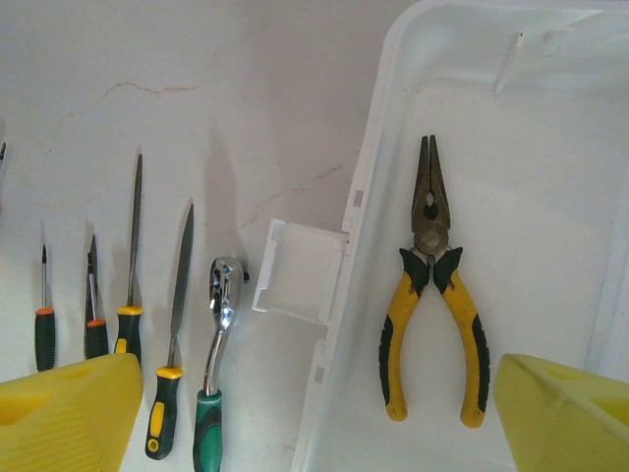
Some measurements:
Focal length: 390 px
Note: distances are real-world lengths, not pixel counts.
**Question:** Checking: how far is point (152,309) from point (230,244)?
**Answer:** 3.0 inches

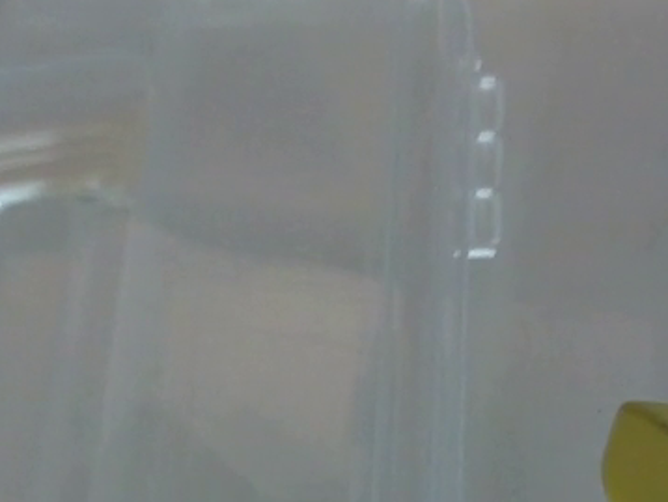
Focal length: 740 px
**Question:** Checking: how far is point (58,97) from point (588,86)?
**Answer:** 8.1 inches

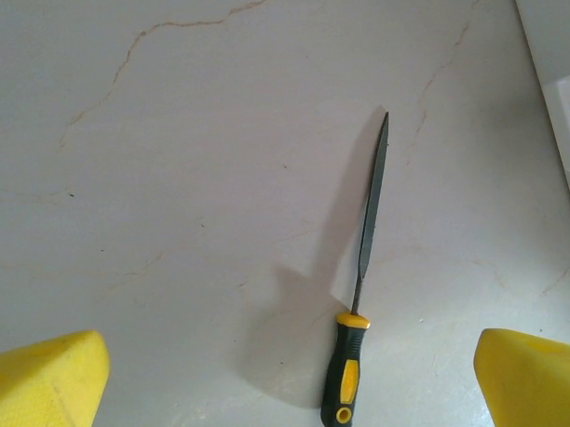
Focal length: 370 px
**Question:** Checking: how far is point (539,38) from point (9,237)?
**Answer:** 12.0 inches

